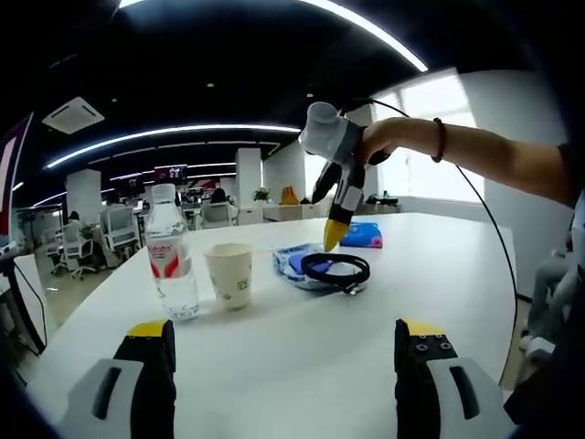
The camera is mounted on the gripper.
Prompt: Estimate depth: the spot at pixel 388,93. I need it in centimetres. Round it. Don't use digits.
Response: Two hundred thirty-one centimetres.

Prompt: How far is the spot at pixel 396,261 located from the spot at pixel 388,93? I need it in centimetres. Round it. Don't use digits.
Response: Three hundred thirty-one centimetres.

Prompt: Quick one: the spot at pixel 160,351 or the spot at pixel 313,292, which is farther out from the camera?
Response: The spot at pixel 313,292.

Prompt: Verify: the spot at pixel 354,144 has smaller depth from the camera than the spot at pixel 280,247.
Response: Yes.

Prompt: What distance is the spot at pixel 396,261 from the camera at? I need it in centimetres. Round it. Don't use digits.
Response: Forty-one centimetres.

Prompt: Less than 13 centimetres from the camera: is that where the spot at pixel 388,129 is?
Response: No.

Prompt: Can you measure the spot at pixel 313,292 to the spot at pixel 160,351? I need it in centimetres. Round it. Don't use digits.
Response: Twenty-six centimetres.

